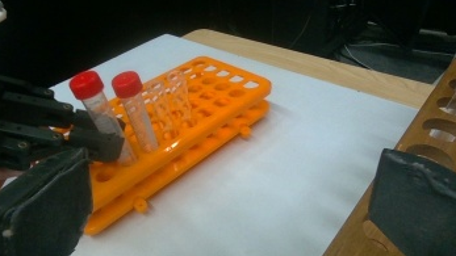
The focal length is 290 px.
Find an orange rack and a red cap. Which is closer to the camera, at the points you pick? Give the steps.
Orange rack: pixel (229, 91), depth ≈ 31.0 cm
Red cap: pixel (126, 83), depth ≈ 20.3 cm
Comparison: 20.3 < 31.0
Answer: red cap
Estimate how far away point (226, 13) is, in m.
1.52
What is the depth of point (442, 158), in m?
0.16
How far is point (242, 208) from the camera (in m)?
0.25
